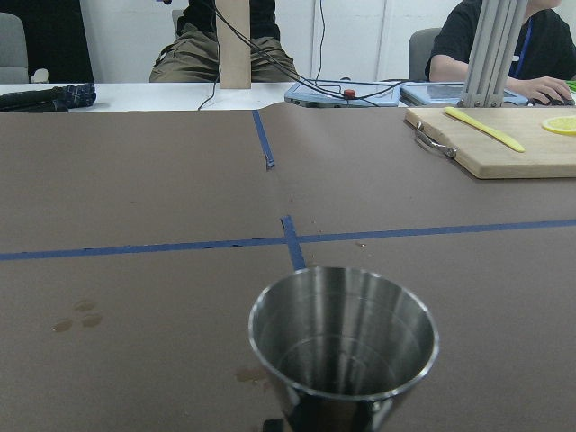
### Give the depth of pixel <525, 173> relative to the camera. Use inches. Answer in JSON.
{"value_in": 18.7}

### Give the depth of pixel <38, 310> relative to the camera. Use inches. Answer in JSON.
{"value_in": 10.9}

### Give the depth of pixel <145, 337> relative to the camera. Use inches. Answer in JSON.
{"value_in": 10.2}

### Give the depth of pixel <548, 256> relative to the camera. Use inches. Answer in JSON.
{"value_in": 13.6}

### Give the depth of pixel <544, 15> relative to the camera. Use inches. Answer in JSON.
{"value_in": 56.3}

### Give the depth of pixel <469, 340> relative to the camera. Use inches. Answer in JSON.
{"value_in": 10.3}

